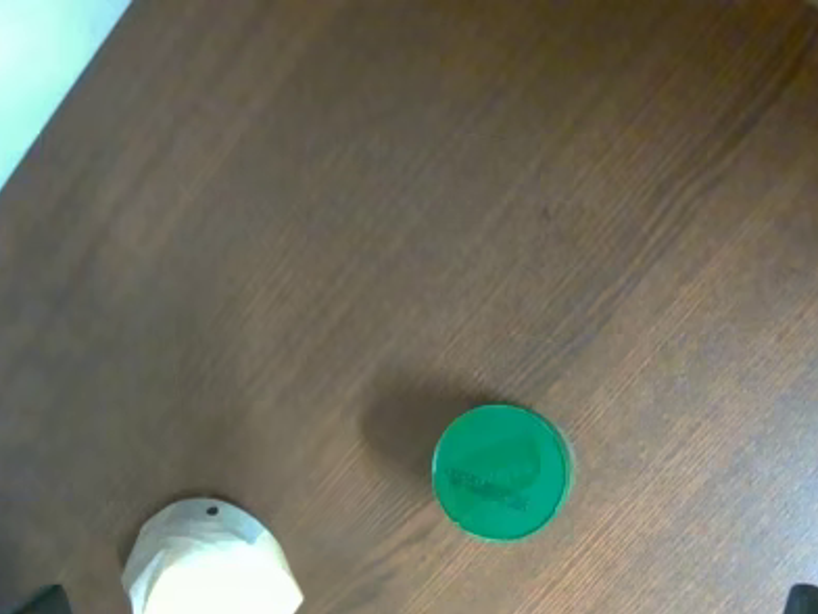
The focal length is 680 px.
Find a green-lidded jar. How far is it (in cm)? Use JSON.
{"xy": [503, 462], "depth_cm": 32.7}
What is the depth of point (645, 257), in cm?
40.1
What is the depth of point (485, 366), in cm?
41.9
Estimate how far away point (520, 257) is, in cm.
41.9
